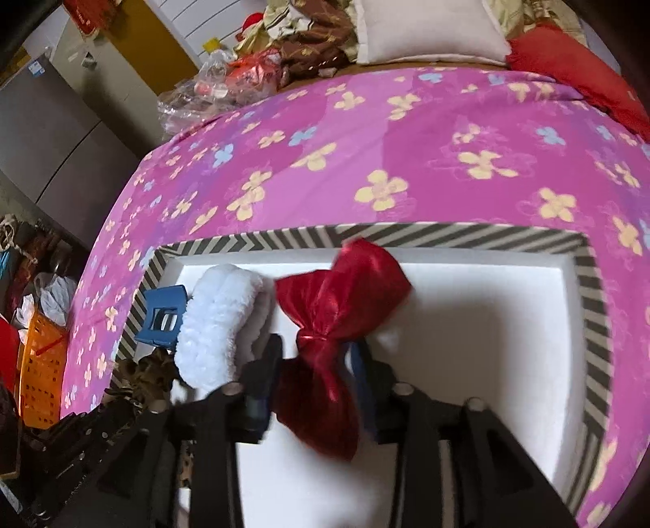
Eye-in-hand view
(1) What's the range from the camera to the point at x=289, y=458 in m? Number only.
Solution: 0.114
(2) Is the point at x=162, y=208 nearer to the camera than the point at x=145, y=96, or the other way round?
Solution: point at x=162, y=208
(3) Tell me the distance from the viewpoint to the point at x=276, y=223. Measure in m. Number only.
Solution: 0.205
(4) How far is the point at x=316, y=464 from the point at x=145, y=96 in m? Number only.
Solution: 1.605
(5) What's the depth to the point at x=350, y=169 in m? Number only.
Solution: 0.193
